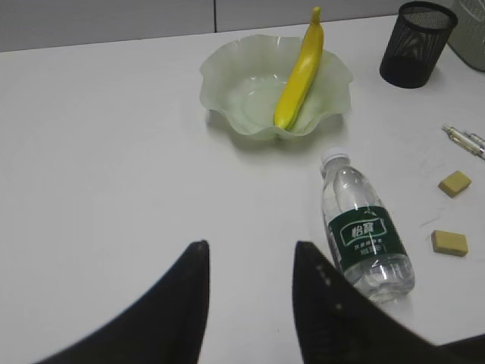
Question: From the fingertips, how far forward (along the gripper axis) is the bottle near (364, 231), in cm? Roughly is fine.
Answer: 22 centimeters

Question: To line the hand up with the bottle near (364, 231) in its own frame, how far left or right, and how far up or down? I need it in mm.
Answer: right by 114 millimeters, then down by 111 millimeters

